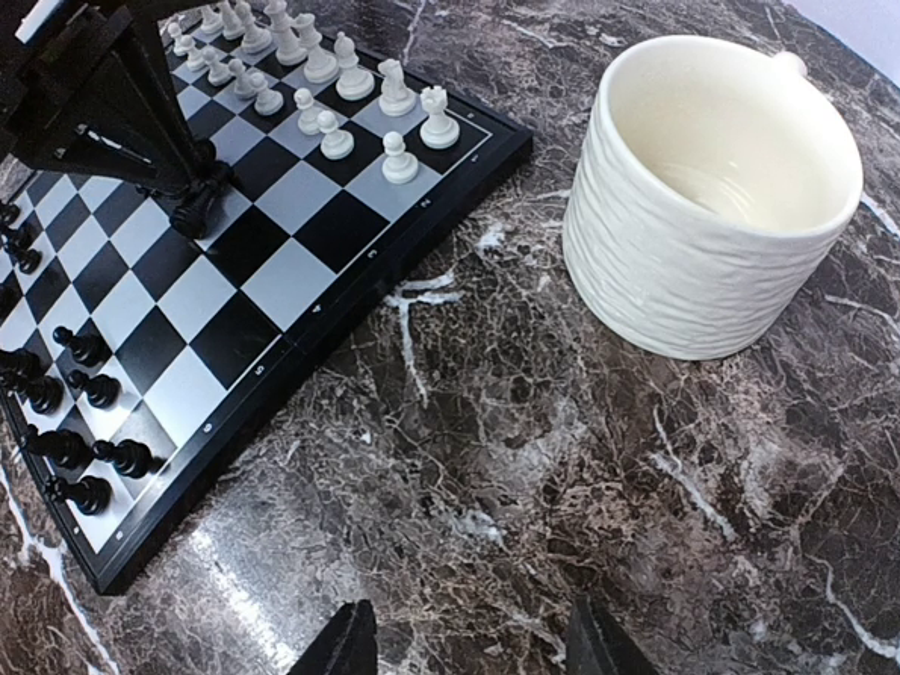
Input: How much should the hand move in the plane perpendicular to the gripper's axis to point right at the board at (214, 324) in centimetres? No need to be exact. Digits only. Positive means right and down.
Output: (-11, -2)
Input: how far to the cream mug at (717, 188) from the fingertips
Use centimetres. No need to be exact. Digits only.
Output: 19
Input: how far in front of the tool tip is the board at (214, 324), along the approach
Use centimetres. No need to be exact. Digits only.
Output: 13
